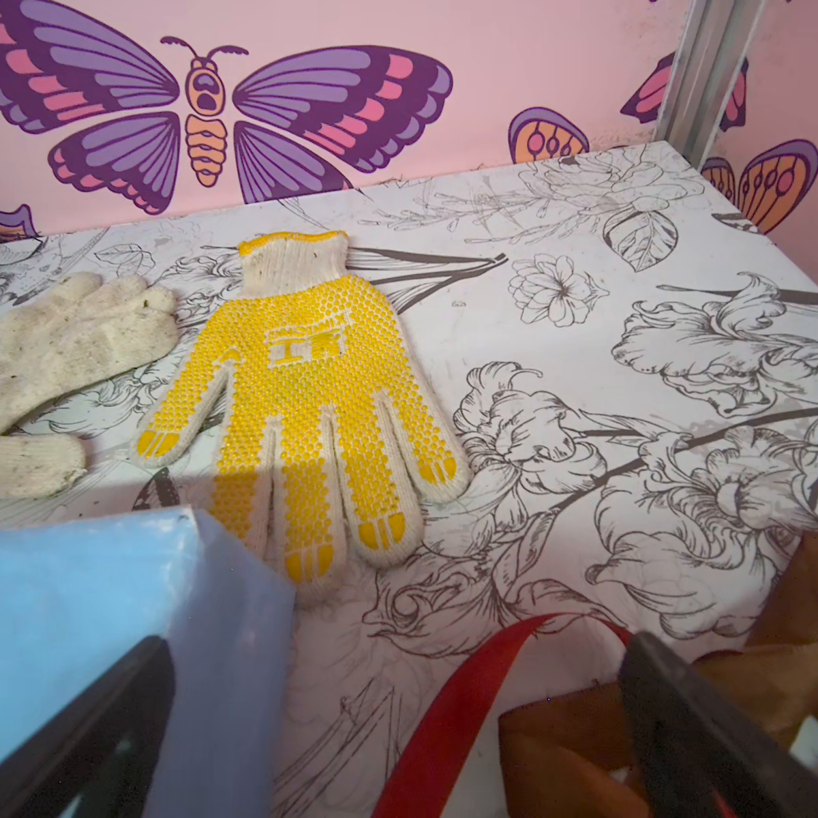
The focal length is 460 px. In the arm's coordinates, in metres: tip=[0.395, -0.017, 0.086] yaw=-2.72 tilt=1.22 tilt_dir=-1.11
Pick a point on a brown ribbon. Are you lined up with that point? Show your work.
Brown ribbon: at (793, 677)
Going straight down, the gripper lands at: (418, 730)
Error right in the picture ≈ 0.112 m
Error up in the picture ≈ 0.010 m
Picture right, in the arm's axes = (cos(yaw), sin(yaw)) = (cos(-2.72), sin(-2.72)) = (-0.912, -0.409)
Picture up, in the arm's axes = (-sin(yaw), cos(yaw)) = (0.409, -0.912)
Move = error right × picture right + error up × picture up = 0.112 × (-0.912, -0.409) + 0.010 × (0.409, -0.912) = (-0.098, -0.055) m
Goal = tip + move = (0.395, -0.017) + (-0.098, -0.055) = (0.297, -0.072) m
Length of the move = √((-0.098)² + (-0.055)²) = 0.112 m
Lined up (within 0.02 m)? 0.112 ≥ 0.02, so no
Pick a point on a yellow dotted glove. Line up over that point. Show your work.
Yellow dotted glove: at (334, 427)
Going straight down, the gripper lands at: (418, 730)
Error right in the picture ≈ -0.038 m
Error up in the picture ≈ 0.117 m
Picture right, in the arm's axes = (cos(yaw), sin(yaw)) = (cos(-2.72), sin(-2.72)) = (-0.912, -0.409)
Picture up, in the arm's axes = (-sin(yaw), cos(yaw)) = (0.409, -0.912)
Move = error right × picture right + error up × picture up = -0.038 × (-0.912, -0.409) + 0.117 × (0.409, -0.912) = (0.083, -0.091) m
Goal = tip + move = (0.395, -0.017) + (0.083, -0.091) = (0.478, -0.108) m
Length of the move = √(0.083² + (-0.091)²) = 0.123 m
Lined up before the move (within 0.02 m)? 0.123 ≥ 0.02, so no
